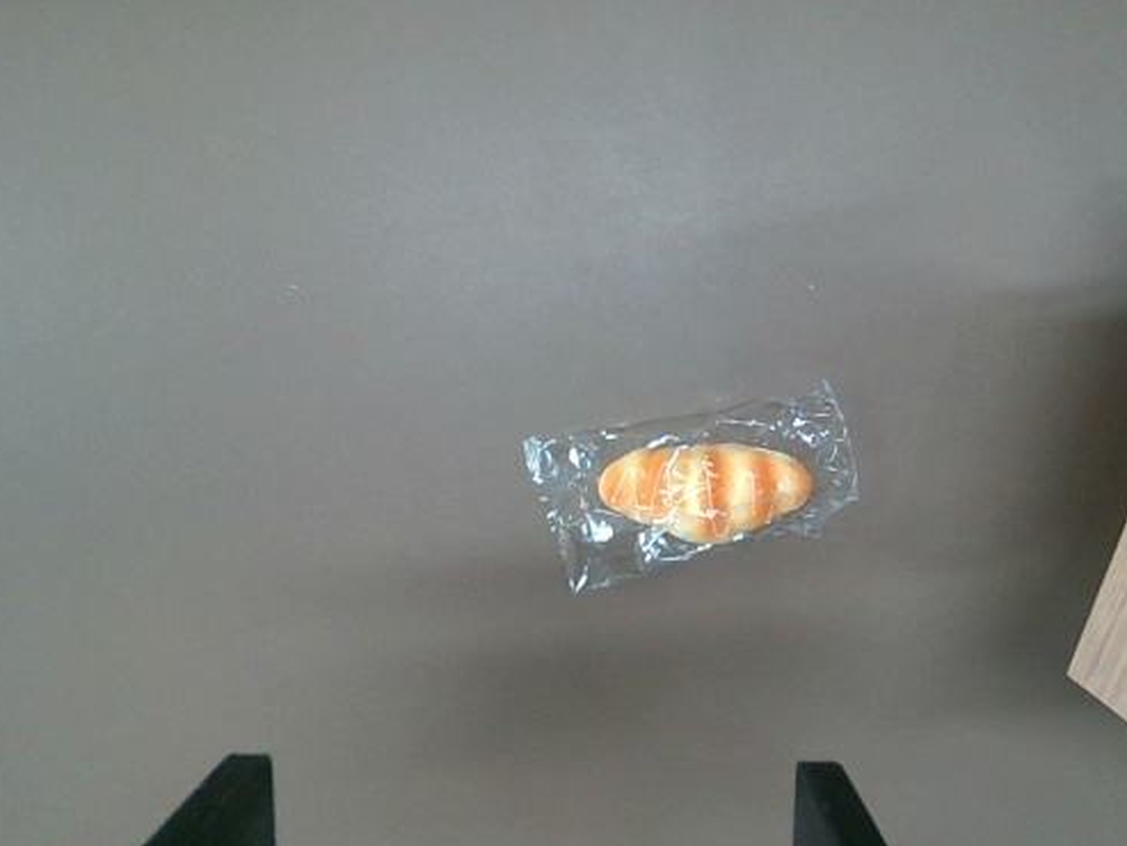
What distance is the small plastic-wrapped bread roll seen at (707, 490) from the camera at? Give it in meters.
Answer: 0.560 m
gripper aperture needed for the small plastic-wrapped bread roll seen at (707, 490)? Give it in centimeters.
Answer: 6.3 cm
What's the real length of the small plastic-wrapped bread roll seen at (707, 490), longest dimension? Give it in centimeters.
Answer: 13.3 cm
